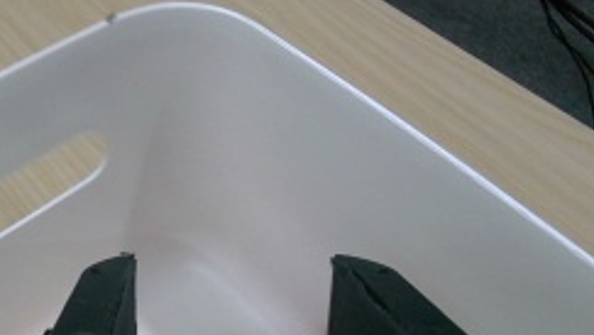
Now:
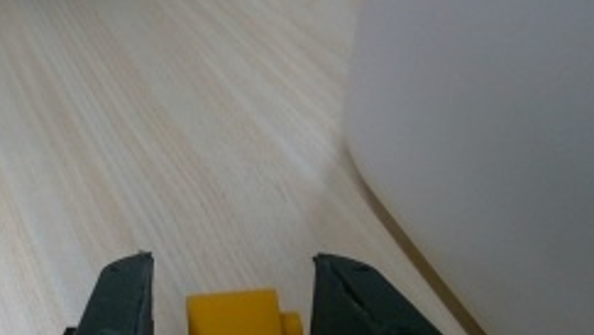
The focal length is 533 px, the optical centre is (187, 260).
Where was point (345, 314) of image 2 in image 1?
on the gripper
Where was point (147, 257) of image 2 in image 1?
on the gripper
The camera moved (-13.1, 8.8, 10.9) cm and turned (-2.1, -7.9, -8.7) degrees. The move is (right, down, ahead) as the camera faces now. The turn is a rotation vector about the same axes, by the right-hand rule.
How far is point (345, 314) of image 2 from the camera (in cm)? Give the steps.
Match in image 1: it moves with the camera, so can't triangulate
Estimated depth ~ 8.4 cm
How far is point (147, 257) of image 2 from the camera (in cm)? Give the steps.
Match in image 1: it moves with the camera, so can't triangulate
Estimated depth ~ 10.0 cm
